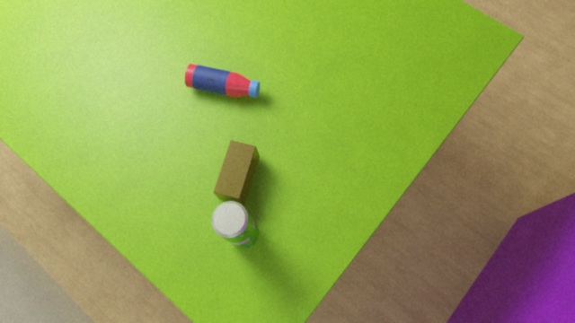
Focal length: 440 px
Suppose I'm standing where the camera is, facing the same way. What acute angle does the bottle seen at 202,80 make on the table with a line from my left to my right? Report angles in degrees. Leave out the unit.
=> 15
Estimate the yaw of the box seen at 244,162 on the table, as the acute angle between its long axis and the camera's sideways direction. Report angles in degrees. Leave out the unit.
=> 75
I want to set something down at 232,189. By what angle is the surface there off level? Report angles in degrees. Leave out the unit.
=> 0
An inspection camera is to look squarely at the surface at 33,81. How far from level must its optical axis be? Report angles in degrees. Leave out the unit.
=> 90
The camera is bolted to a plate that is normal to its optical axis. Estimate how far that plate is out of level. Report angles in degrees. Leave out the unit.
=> 19
